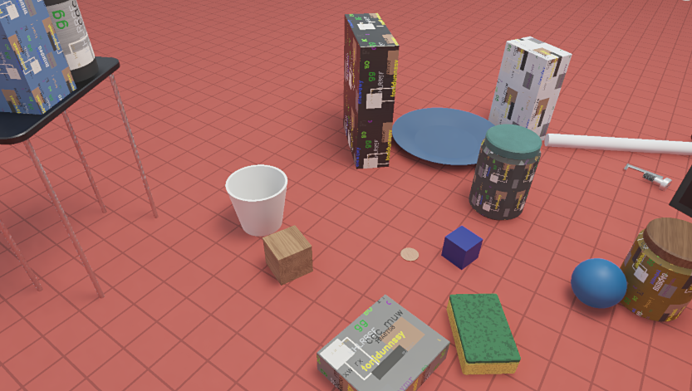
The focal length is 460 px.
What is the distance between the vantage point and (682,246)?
20.47 inches

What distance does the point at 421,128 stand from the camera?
0.930 metres

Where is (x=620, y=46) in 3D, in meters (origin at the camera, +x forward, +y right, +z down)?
(1.322, 0.791, -0.429)

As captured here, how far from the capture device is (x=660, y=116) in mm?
994

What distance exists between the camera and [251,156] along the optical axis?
0.849 metres

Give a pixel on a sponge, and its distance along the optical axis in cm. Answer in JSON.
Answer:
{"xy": [482, 334], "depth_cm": 51.9}

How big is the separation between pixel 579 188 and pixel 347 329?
0.509 m

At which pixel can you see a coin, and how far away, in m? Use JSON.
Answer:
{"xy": [409, 254], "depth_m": 0.654}

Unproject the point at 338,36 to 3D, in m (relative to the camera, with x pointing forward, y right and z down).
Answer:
(1.352, -0.022, -0.467)

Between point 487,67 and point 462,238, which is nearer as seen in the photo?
point 462,238

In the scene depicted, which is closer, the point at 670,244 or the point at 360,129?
the point at 670,244

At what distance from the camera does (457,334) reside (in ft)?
1.742

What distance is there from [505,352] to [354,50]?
49.6 centimetres

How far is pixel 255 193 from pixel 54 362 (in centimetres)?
33.0

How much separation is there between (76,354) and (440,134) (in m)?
0.698

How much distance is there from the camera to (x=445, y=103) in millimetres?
1028

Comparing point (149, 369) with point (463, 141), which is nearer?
point (149, 369)

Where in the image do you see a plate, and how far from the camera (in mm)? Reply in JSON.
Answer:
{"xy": [441, 134], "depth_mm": 912}

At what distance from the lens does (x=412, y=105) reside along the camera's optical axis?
1019 millimetres

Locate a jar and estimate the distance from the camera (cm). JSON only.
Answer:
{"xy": [663, 269], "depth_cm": 52.4}

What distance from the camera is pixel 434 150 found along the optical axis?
0.866 meters
